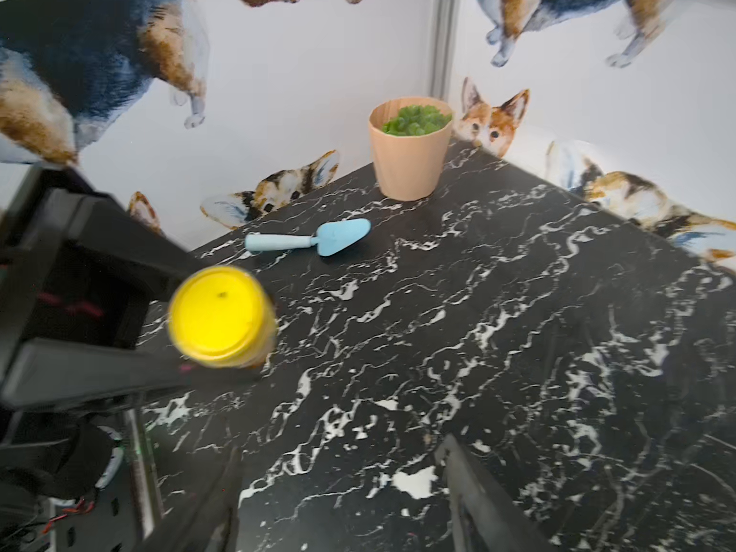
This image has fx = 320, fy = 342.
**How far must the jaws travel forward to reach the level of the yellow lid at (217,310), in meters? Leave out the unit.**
0.023

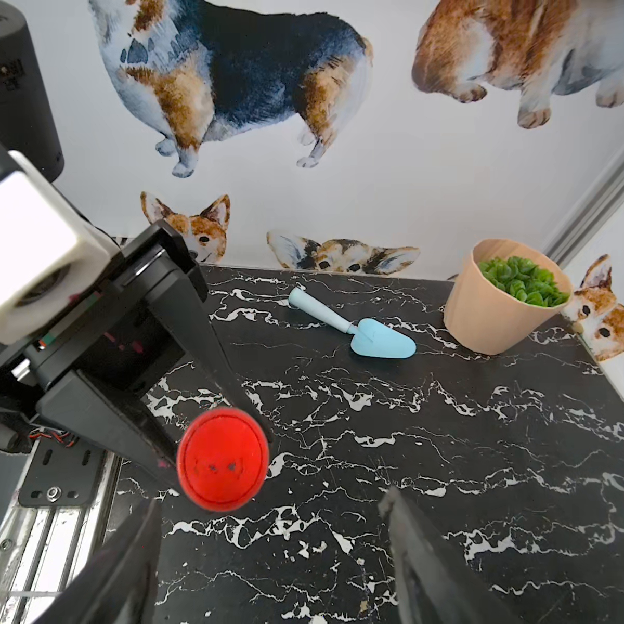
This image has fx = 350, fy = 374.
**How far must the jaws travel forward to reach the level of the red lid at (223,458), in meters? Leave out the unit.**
0.025

